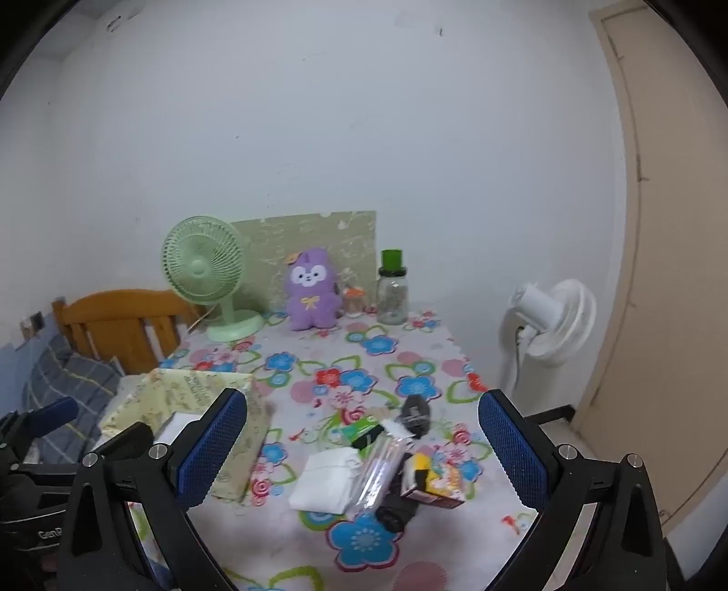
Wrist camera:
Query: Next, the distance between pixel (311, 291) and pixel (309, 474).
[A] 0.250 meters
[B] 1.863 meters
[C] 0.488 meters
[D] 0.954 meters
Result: [C] 0.488 meters
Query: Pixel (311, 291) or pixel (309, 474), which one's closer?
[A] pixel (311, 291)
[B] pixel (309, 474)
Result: [B] pixel (309, 474)
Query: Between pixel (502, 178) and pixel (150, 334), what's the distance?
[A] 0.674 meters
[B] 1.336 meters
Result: [B] 1.336 meters
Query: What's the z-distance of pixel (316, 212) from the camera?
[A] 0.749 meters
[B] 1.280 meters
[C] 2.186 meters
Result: [A] 0.749 meters
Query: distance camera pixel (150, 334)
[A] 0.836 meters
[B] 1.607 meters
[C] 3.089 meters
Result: [A] 0.836 meters
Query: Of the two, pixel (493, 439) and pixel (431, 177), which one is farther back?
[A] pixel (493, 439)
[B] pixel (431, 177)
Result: [B] pixel (431, 177)
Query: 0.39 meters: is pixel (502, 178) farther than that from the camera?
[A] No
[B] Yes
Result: [B] Yes
